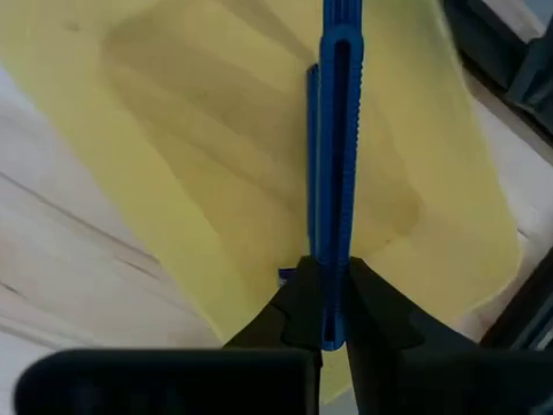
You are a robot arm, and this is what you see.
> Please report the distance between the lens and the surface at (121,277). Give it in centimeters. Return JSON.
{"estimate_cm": 20.4}
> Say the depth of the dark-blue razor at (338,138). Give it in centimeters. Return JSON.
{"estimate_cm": 8.4}
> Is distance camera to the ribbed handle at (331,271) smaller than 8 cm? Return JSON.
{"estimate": false}
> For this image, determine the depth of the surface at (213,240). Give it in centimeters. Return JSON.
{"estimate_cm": 20.6}
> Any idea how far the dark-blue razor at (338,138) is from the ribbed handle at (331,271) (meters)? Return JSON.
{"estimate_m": 0.034}
